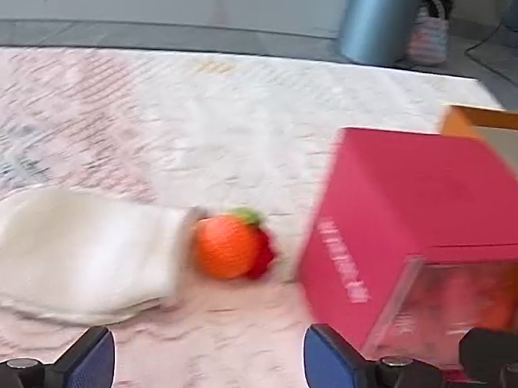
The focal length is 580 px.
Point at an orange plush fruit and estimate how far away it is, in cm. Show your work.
Position in the image: (232, 245)
Edge pixels: (193, 247), (260, 247)
Size in pixels = 260 - 193 = 67 px
Actual size ≈ 4.2 cm
Depth = focal length · actual size / size in pixels = 580 · 4.2 / 67 = 36.4 cm
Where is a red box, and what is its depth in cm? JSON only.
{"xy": [421, 218], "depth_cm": 27.2}
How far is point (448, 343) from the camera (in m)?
0.304
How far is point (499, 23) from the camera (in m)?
2.341
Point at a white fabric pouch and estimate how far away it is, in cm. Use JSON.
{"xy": [74, 256], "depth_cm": 36.6}
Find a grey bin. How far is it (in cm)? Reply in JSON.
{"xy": [382, 14], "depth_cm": 168.9}
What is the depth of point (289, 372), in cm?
32.7
